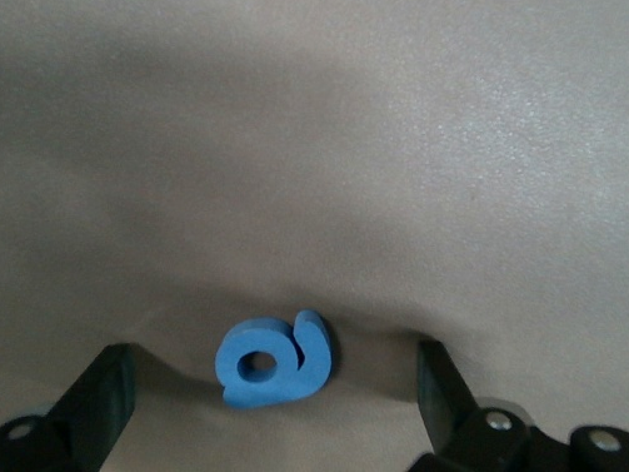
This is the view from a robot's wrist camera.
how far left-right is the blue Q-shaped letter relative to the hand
0.8 centimetres to the right, approximately.
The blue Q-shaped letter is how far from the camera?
Estimated at 13.7 centimetres.
